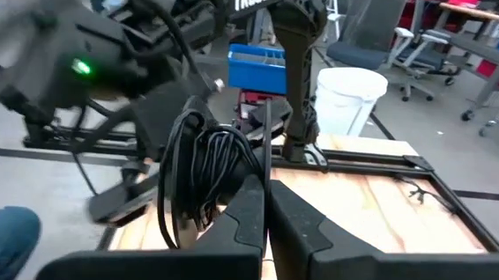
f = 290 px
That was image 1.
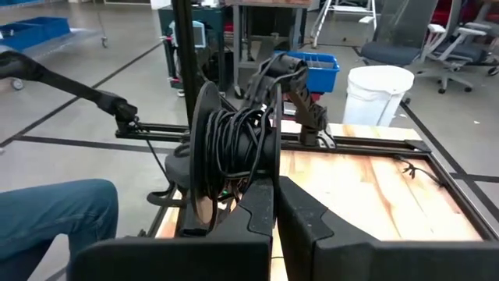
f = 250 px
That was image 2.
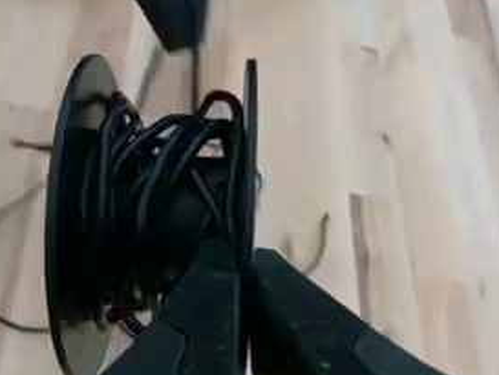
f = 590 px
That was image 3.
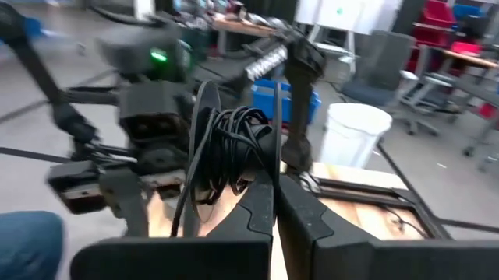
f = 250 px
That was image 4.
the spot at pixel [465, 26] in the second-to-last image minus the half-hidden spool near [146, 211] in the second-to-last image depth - 19 inches
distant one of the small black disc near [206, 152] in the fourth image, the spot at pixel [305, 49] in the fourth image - The spot at pixel [305, 49] in the fourth image
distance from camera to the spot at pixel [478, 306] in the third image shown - 17 inches
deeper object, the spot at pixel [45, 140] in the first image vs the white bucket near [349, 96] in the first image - The white bucket near [349, 96] in the first image
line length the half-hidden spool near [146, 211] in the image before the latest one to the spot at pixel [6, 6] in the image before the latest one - 15 inches
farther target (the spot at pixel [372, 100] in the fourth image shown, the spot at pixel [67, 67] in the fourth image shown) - The spot at pixel [67, 67] in the fourth image shown
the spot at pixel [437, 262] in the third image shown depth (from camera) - 18 inches
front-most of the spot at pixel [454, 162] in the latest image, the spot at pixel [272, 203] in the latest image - The spot at pixel [272, 203] in the latest image
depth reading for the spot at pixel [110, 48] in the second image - 163 inches
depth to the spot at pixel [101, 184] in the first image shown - 63 inches
